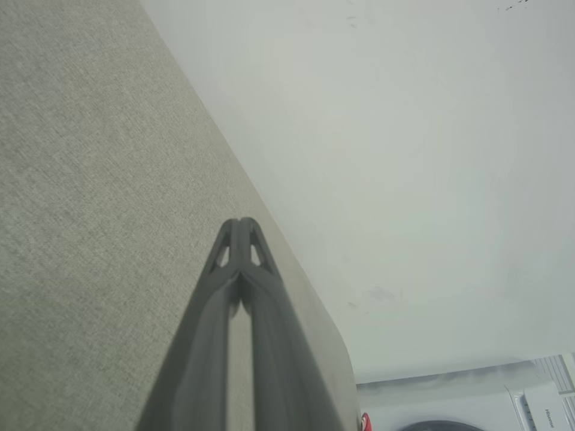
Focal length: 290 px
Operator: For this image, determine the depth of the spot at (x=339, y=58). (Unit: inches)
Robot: 22 inches.
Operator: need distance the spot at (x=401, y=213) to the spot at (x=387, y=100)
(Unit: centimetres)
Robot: 29 centimetres.
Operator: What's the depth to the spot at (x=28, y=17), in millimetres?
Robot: 165 millimetres.
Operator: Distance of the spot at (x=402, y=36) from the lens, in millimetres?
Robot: 531 millimetres.
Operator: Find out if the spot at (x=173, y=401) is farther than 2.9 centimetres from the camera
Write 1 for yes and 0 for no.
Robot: 1
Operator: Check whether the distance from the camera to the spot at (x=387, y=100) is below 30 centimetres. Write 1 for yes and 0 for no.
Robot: 0
